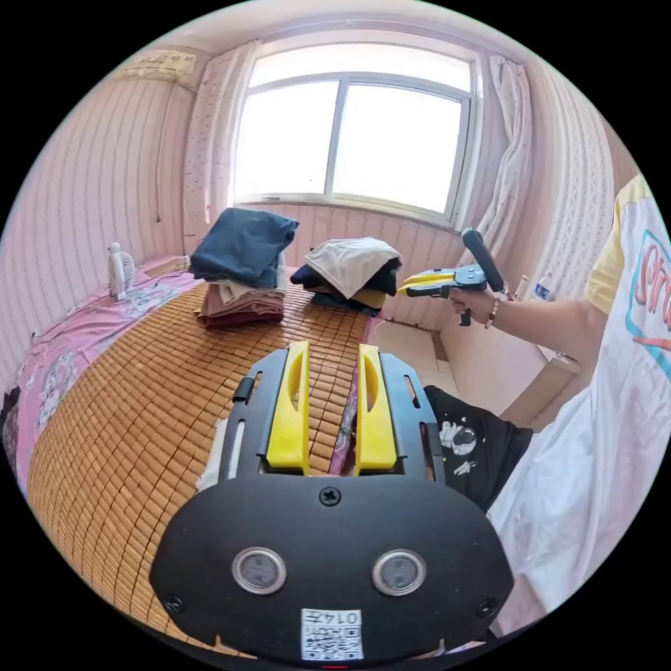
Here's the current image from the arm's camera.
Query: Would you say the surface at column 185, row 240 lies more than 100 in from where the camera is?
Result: no
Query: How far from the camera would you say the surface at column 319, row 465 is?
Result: 11.4 in
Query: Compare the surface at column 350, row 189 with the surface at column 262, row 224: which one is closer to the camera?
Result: the surface at column 262, row 224
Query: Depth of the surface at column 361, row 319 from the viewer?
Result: 25.7 in
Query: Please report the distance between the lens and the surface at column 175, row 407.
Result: 12.4 in
